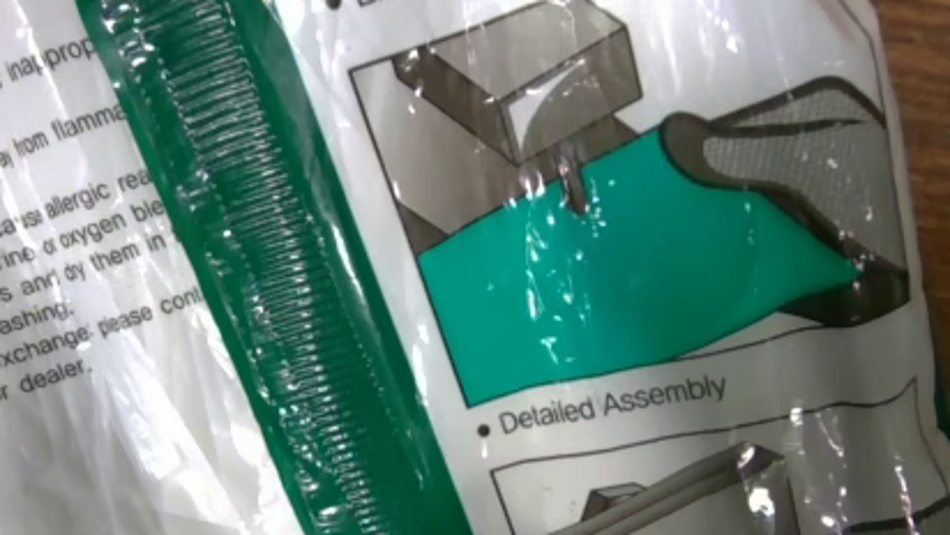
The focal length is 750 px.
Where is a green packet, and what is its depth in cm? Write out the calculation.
Position in the image: (524, 157)
Endpoints: (264, 434), (921, 268)
Apparent span = √((921 - 264)² + (434 - 268)²) = 678 px
True span ≈ 7.6 cm
Distance from the camera = focal length · true span / apparent span = 750 · 7.6 / 678 = 8.4 cm
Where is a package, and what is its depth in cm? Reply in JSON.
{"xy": [397, 300], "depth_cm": 8.1}
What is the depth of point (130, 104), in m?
0.079
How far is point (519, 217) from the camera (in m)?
0.079
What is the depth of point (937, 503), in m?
0.085
